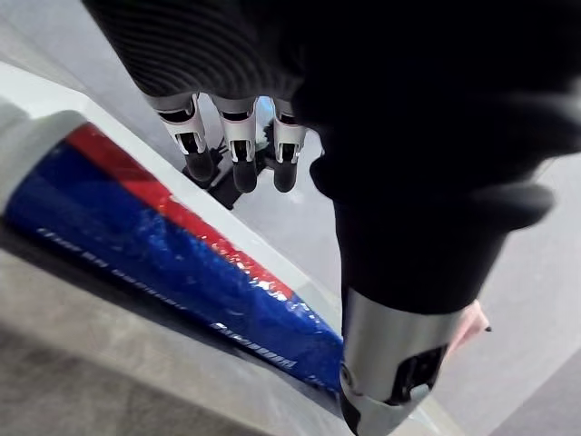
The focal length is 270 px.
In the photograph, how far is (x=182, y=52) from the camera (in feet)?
0.222

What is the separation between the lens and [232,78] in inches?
2.86

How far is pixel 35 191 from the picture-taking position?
0.318ft

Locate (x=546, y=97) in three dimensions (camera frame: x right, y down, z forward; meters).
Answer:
(0.041, -0.021, 0.046)

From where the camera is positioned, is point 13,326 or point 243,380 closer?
point 13,326

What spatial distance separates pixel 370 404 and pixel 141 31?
0.132m

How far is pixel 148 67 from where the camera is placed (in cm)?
7.8

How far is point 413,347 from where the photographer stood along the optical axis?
0.263 feet

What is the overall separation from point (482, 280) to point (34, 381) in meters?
0.129

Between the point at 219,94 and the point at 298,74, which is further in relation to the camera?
the point at 219,94

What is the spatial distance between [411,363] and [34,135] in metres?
0.160

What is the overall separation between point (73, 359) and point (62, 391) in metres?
0.010

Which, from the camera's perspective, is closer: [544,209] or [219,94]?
[544,209]

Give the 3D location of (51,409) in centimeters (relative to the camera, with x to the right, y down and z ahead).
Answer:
(-7.1, 5.2, 7.6)

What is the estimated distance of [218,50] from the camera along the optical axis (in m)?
0.065

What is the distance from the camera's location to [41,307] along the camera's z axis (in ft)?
0.305

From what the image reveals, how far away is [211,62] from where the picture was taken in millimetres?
69

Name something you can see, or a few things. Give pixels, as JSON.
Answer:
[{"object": "tube", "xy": [164, 264]}]
